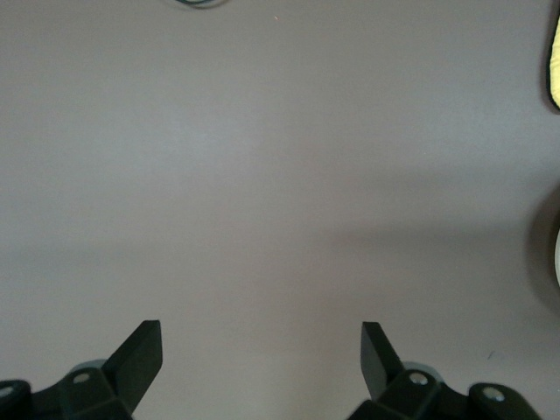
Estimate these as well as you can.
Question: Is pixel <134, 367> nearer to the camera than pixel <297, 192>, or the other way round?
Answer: pixel <134, 367>

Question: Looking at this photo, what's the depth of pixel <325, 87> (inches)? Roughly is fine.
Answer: ~21 inches

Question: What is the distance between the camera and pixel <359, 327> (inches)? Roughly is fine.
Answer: ~24 inches

